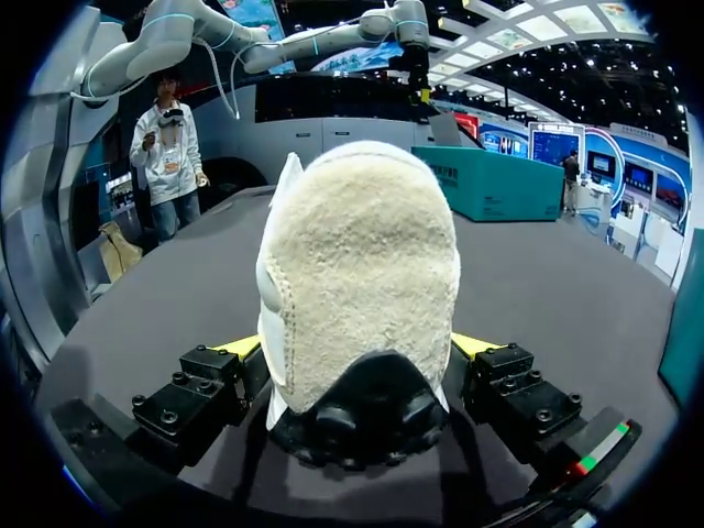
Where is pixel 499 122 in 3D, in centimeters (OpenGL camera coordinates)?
(336.5, 309.1, -410.4)

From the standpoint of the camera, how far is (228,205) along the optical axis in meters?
0.592

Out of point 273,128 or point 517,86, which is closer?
point 273,128

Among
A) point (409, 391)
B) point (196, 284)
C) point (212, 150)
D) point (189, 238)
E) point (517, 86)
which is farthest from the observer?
point (517, 86)

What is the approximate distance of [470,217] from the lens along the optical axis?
0.419 m

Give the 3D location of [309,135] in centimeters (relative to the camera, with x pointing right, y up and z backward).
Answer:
(-51.4, 127.1, -225.6)

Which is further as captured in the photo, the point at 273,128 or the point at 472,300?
the point at 273,128

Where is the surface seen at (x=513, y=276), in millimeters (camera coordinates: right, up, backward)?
(179, -27, -224)

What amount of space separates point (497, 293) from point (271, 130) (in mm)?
2643

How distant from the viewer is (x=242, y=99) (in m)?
2.011

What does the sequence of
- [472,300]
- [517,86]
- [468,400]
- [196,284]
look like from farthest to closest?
[517,86] > [196,284] > [472,300] > [468,400]

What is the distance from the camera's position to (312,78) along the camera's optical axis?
2084mm

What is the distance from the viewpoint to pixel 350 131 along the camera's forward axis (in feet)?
7.579

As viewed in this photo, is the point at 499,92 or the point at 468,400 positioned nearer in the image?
the point at 468,400

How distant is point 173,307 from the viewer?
177 millimetres

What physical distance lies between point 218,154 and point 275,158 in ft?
2.357

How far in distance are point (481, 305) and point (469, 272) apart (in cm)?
6.1

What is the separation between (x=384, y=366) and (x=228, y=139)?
2.861 meters

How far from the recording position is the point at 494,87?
375.9 centimetres

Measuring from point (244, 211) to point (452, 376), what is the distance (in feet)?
1.784

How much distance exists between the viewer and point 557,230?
1.223ft

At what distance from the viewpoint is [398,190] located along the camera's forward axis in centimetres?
4.9
